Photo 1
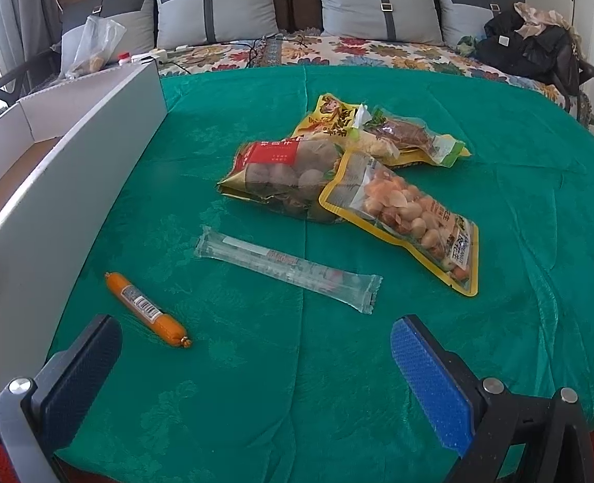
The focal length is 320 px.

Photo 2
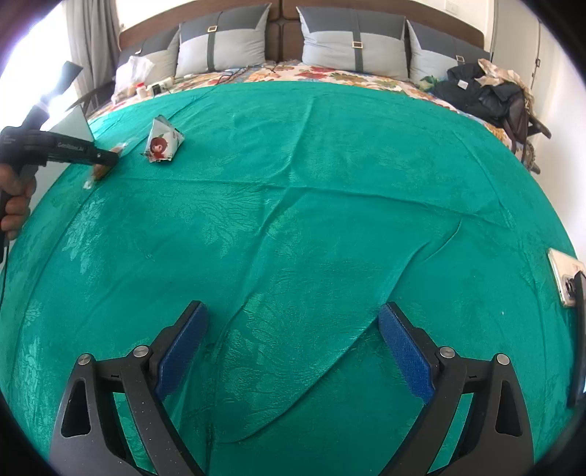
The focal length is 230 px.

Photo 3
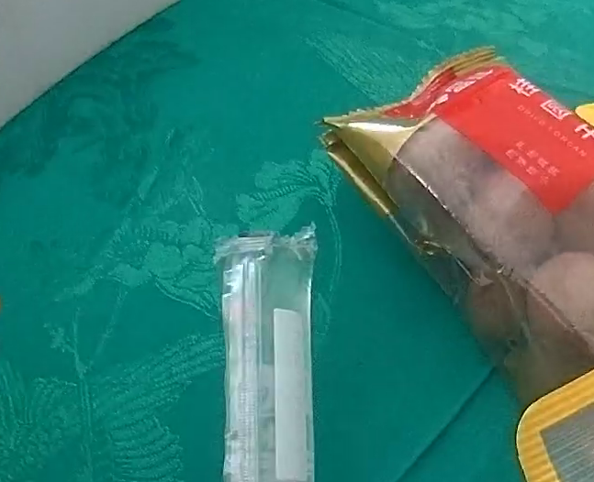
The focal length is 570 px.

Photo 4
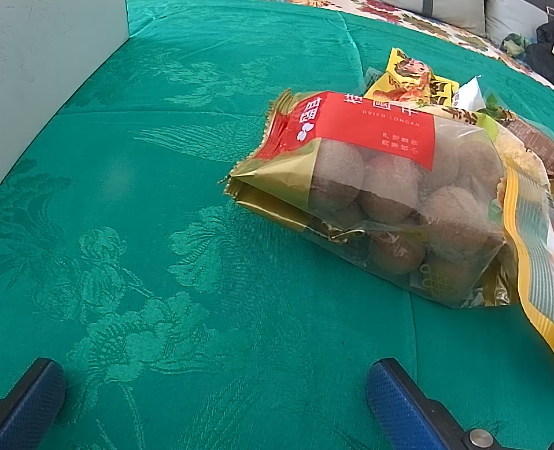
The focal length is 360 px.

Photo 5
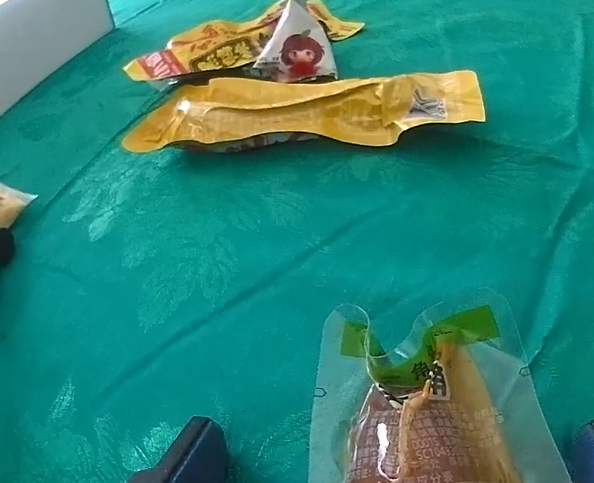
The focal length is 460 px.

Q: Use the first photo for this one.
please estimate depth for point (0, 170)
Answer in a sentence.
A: The distance between the camera and point (0, 170) comes out to 14.3 inches.
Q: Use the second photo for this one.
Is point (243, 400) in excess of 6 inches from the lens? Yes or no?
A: No.
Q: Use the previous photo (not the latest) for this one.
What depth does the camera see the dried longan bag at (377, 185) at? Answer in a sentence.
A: The range from the camera to the dried longan bag at (377, 185) is 4.6 inches.
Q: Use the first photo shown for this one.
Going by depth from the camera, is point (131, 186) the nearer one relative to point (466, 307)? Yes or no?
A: No.
